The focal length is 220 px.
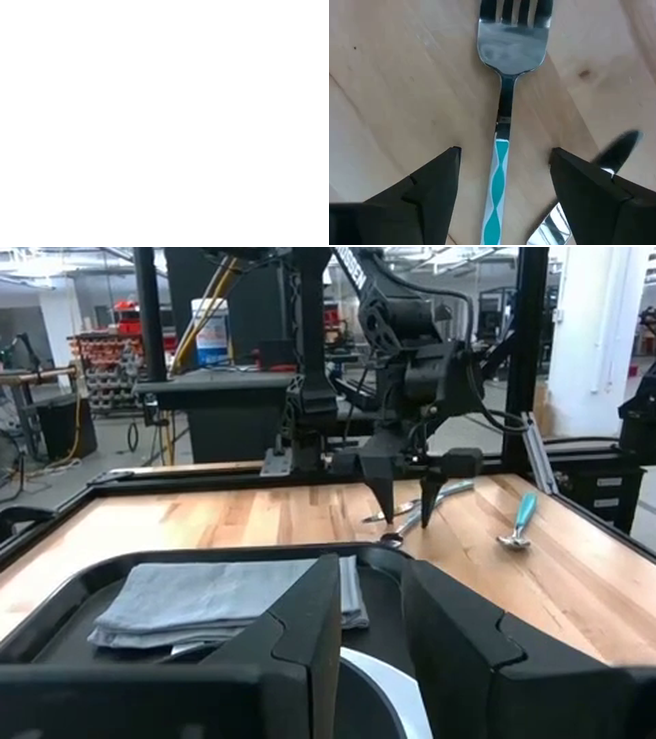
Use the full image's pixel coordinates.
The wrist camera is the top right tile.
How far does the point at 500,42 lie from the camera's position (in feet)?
0.296

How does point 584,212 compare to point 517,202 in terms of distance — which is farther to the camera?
point 517,202

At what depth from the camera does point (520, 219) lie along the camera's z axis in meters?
0.122

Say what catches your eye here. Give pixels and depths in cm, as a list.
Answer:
- fork (506,40): 9.0 cm

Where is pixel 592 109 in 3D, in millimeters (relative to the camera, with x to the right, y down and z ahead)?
(45, -6, 99)

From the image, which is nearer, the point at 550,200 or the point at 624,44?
the point at 624,44

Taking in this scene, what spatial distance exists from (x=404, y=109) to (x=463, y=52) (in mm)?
39

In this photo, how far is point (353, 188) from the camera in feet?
0.400

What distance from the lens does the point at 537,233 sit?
124mm

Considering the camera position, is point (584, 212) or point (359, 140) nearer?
point (584, 212)

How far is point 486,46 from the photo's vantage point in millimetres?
91

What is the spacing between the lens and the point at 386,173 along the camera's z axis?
117 millimetres

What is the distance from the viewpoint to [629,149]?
0.342 ft

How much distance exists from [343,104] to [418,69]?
0.140ft

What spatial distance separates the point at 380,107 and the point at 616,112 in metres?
0.109

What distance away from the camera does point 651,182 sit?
0.109 m

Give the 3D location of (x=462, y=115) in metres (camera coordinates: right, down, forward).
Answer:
(-0.014, -0.003, 0.104)

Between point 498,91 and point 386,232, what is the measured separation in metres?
0.070
